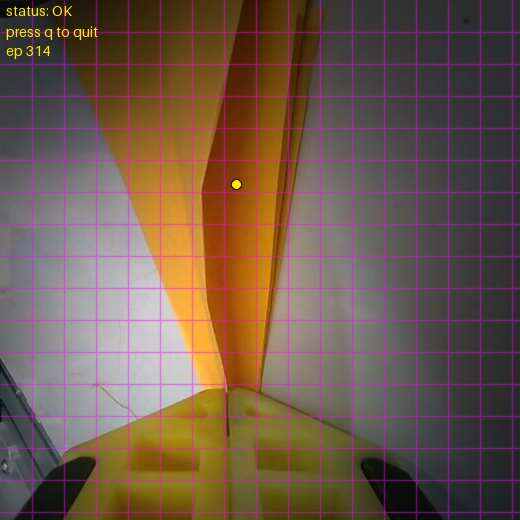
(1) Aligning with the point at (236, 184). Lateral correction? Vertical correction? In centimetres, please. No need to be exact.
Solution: right: 0 and up: 5
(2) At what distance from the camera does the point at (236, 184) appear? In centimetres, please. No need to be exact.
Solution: 8
